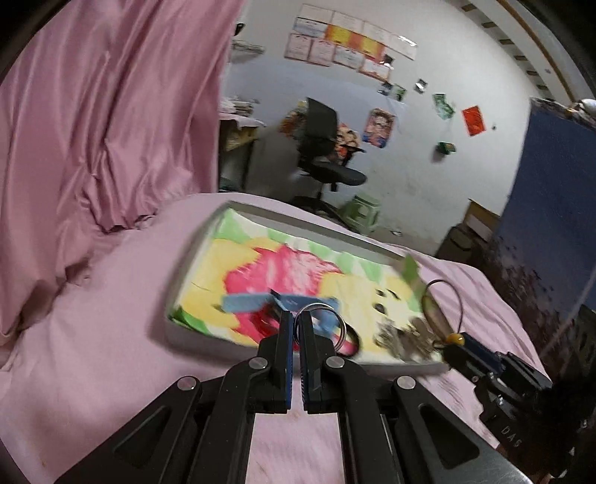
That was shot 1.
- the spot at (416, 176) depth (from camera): 199.1 cm
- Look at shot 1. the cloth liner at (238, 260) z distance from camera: 28.3 cm
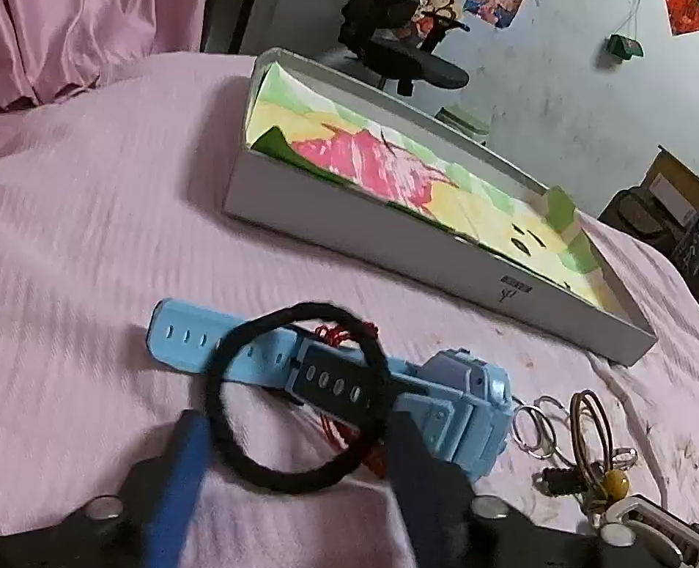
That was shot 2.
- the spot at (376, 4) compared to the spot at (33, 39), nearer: the spot at (33, 39)
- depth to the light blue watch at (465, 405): 12.1 cm
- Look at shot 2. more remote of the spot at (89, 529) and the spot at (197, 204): the spot at (197, 204)
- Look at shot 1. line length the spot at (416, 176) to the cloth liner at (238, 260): 231.9 cm
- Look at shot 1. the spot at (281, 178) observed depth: 200.3 cm
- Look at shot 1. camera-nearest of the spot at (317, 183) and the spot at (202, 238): the spot at (202, 238)
